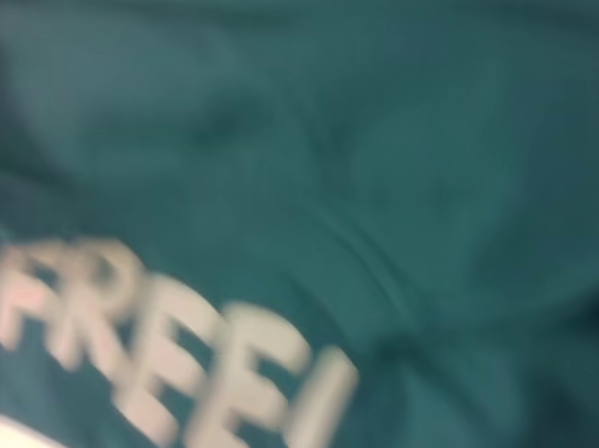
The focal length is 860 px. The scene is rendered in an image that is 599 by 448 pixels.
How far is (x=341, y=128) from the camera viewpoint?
28.3cm

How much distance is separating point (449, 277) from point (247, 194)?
0.279 ft

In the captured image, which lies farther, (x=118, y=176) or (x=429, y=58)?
(x=118, y=176)

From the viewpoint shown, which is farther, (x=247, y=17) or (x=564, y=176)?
(x=247, y=17)

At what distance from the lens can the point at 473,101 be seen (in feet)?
0.836

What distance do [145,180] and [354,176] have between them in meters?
0.094

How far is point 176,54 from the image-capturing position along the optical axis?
0.327 meters

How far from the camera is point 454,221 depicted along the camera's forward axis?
253 mm

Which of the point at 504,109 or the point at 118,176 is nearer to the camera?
the point at 504,109

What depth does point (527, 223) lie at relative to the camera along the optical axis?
0.787ft

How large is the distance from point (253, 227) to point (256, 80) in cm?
5.2

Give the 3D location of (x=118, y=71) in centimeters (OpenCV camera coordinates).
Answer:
(-7.0, -6.0, 34.6)

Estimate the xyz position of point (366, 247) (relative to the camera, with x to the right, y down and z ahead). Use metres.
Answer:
(0.021, 0.007, 0.270)

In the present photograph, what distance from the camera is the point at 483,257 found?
24.6cm

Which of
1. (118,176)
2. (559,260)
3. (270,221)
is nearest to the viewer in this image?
(559,260)

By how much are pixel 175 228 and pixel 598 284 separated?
0.517 feet

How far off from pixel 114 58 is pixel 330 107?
10.7 centimetres

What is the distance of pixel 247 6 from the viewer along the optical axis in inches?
12.33

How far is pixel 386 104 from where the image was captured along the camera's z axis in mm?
273

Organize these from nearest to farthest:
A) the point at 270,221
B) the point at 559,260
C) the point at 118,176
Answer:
1. the point at 559,260
2. the point at 270,221
3. the point at 118,176

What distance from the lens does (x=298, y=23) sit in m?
0.298

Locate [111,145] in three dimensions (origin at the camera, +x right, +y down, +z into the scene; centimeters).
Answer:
(-7.3, -3.1, 34.6)

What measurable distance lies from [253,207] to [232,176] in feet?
0.050
